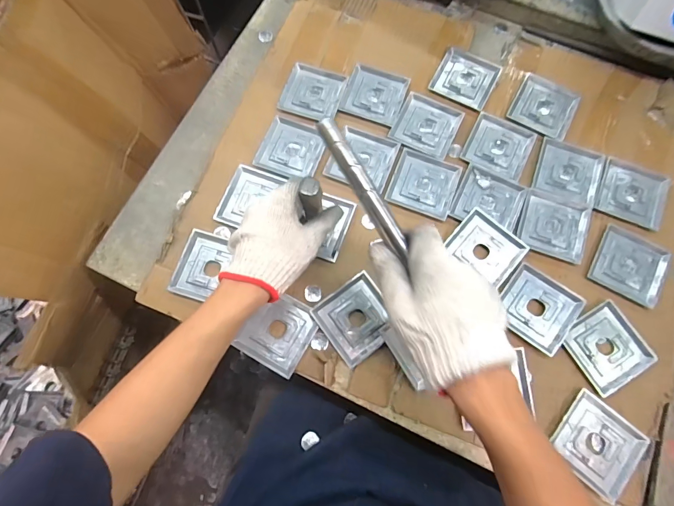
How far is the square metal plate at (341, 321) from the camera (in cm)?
48.5
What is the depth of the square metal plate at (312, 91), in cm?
58.8
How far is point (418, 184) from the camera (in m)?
0.54
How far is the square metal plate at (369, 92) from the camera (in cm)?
58.6
